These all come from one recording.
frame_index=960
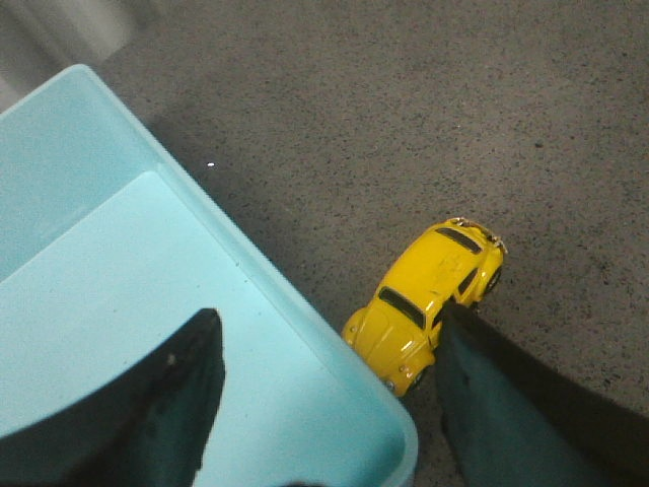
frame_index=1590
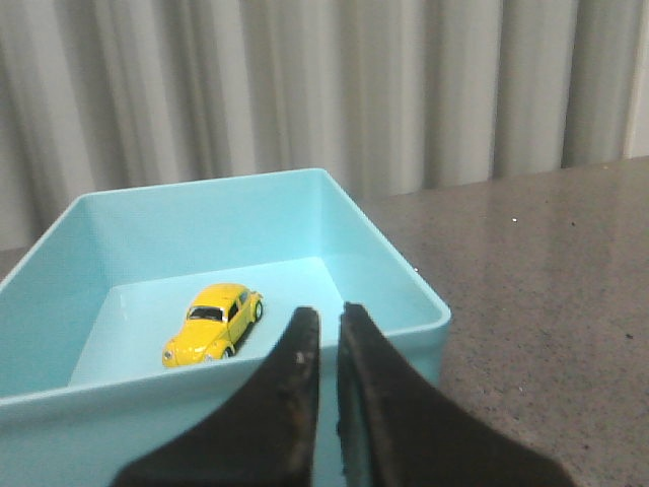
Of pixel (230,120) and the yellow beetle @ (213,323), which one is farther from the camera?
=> pixel (230,120)
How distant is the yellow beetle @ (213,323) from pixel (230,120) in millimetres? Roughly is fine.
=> 359 millimetres
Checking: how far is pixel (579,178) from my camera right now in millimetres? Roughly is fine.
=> 794 millimetres
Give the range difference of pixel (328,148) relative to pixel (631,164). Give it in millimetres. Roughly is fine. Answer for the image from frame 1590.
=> -144 millimetres
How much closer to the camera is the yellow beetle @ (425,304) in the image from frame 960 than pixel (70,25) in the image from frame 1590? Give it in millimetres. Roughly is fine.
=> 332 millimetres
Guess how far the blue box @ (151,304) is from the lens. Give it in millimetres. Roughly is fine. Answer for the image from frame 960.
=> 330 millimetres
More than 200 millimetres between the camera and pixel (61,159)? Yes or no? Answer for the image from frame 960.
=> yes
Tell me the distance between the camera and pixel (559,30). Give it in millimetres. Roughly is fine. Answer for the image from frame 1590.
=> 737 millimetres
